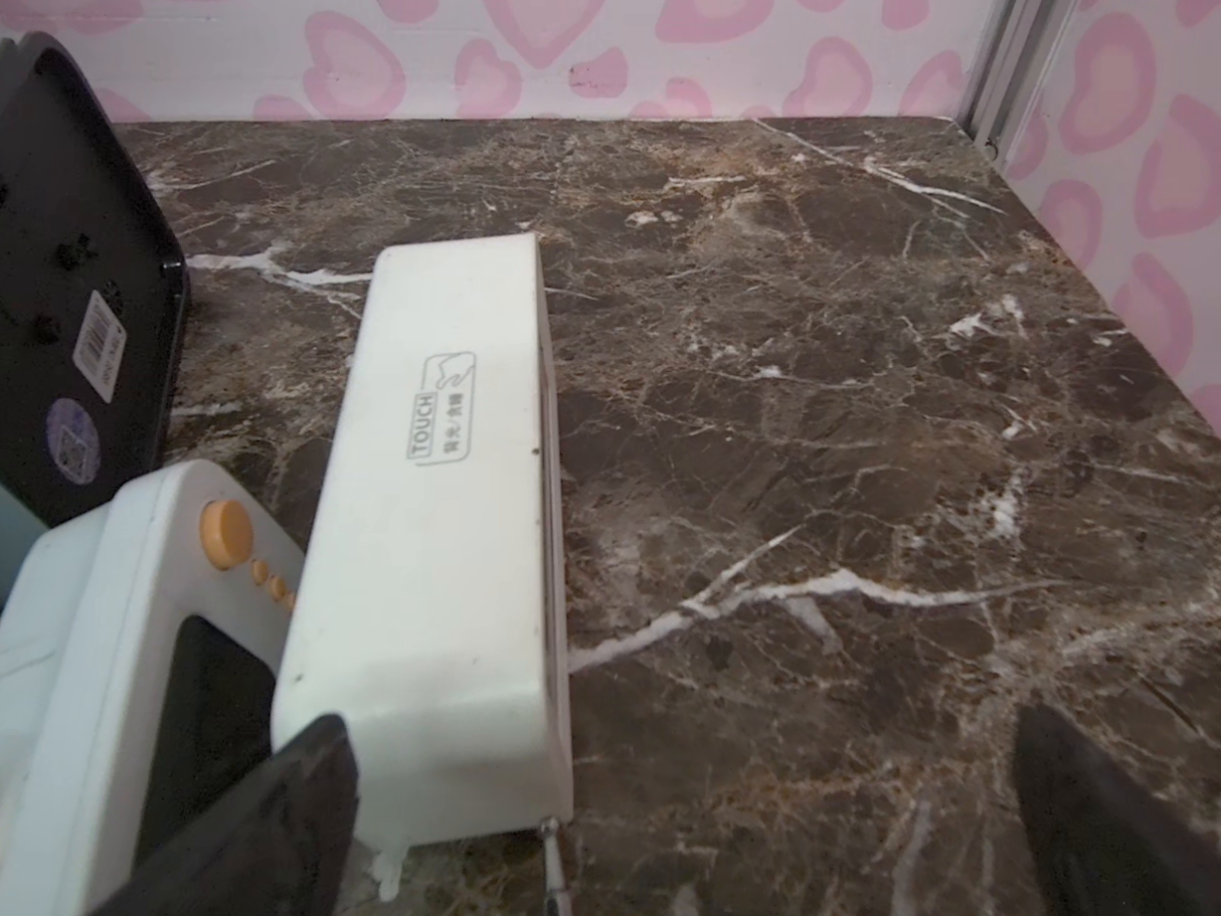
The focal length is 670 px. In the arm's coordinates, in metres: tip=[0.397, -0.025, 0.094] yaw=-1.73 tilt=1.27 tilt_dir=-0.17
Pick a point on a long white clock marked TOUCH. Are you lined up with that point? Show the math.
Long white clock marked TOUCH: pixel (445, 514)
Going straight down, the gripper lands at: (665, 893)
Offset right in the picture ~ -0.048 m
Offset up in the picture ~ 0.044 m
Picture right, in the arm's axes = (cos(yaw), sin(yaw)) = (cos(-1.73), sin(-1.73)) = (-0.159, -0.987)
Picture up, in the arm's axes = (-sin(yaw), cos(yaw)) = (0.987, -0.159)
Move = offset right * picture right + offset up * picture up = -0.048 * (-0.159, -0.987) + 0.044 * (0.987, -0.159) = (0.051, 0.040) m
Goal = tip + move = (0.397, -0.025) + (0.051, 0.040) = (0.448, 0.015) m
Distance to move = sqrt(0.051**2 + 0.040**2) = 0.065 m
Lined up (within 0.02 m)? 0.065 >= 0.02, so no
